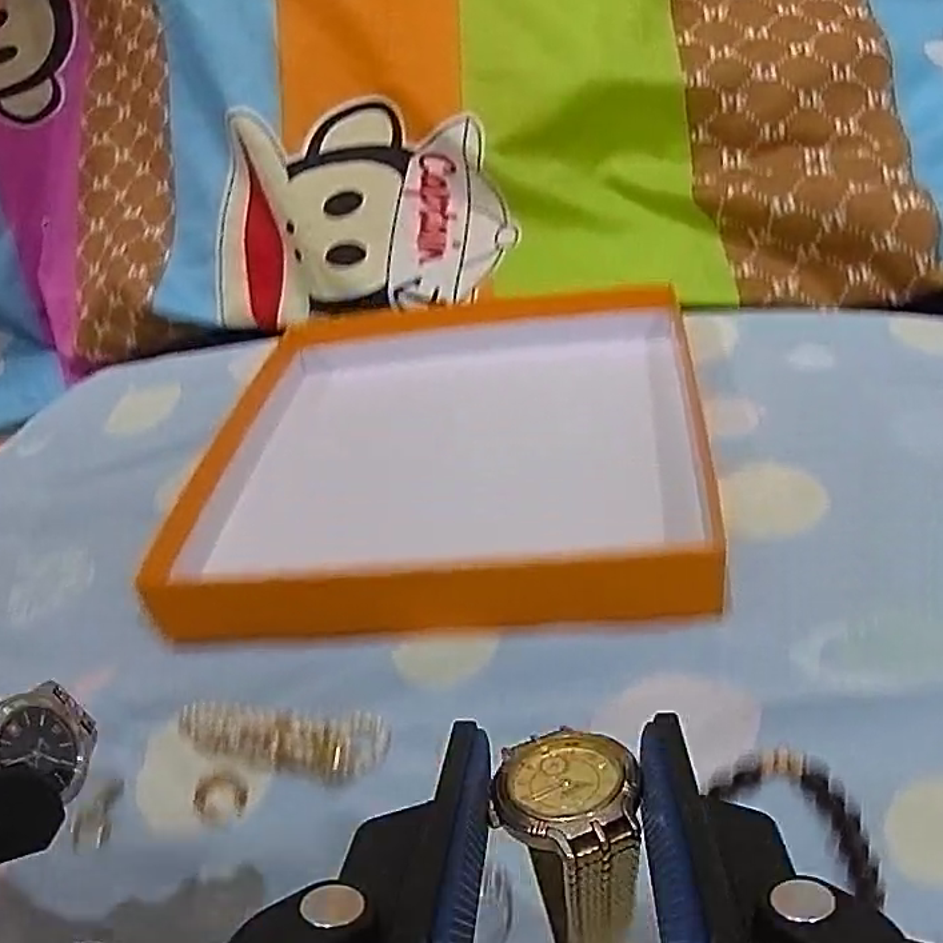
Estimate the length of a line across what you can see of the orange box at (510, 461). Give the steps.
True size ≈ 21.7 cm
Edge pixels: (186, 480), (708, 450)
Size in the image = √((708 − 186)² + (480 − 450)²) = 523 px
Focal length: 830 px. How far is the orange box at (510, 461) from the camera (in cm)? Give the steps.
Distance = focal length × true size / size in the image = 830 × 21.7 / 523 = 34.4 cm
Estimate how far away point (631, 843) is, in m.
0.115
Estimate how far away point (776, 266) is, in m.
0.485
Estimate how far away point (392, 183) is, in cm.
51.2
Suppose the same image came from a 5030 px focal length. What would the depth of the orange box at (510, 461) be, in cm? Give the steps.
Distance = focal length × true size / size in the image = 5030 × 21.7 / 523 = 208.7 cm
